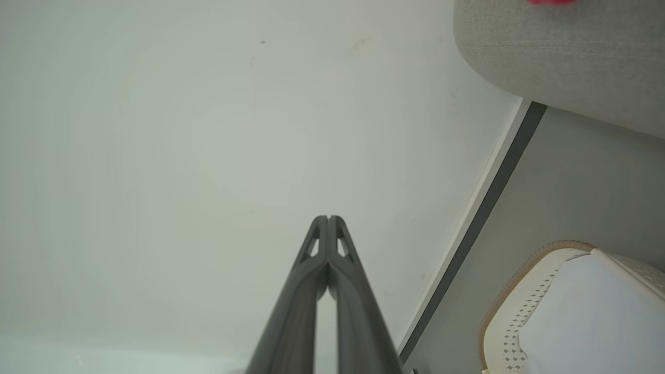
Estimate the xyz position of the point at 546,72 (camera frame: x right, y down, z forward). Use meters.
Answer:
(0.204, -0.125, 0.219)

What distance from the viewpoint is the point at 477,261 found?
2.263 feet

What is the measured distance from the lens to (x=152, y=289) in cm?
74.3

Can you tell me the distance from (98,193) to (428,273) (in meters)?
0.899

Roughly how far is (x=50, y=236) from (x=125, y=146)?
1.202 ft

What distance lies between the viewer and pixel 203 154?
0.547 metres

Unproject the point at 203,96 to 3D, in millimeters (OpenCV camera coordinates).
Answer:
(-238, -218, 489)

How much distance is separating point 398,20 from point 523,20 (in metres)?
0.291

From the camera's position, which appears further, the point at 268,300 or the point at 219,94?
the point at 268,300

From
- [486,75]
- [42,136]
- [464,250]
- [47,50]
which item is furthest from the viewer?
[464,250]

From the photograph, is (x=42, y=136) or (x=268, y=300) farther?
(x=268, y=300)

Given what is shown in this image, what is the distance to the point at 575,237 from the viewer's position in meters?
0.446

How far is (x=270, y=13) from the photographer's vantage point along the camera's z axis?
0.427 metres

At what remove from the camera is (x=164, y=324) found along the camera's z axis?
0.828 metres

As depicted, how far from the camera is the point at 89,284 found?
71.9 cm

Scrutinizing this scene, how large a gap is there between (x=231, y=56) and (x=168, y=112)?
171mm

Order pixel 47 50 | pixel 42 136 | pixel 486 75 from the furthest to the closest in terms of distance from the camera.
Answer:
1. pixel 42 136
2. pixel 47 50
3. pixel 486 75

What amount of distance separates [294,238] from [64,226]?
0.574 meters

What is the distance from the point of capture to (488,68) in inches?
12.03

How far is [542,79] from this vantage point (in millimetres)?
233

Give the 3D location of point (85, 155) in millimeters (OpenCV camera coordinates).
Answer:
(-515, -115, 530)

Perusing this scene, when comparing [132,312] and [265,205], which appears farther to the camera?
[132,312]

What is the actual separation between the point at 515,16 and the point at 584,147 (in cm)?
39.4
